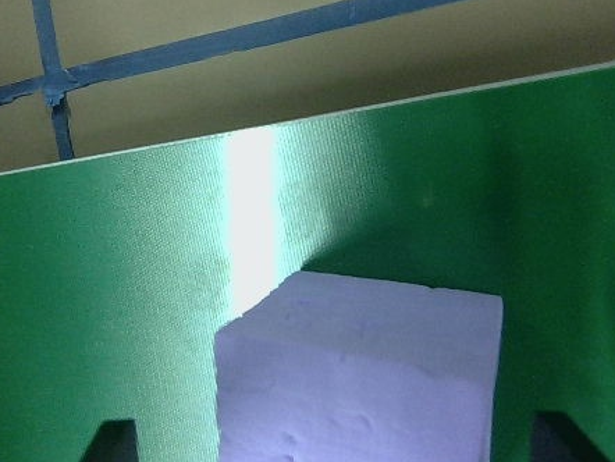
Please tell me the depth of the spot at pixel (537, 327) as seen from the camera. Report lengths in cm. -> around 17.5 cm
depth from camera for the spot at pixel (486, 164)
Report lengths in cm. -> around 17.2 cm
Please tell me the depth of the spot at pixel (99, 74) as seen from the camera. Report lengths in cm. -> around 28.5 cm
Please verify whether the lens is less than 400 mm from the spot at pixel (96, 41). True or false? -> true
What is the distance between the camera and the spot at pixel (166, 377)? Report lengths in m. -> around 0.215 m
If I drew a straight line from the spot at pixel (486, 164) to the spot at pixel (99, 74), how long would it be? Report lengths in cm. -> around 18.9 cm
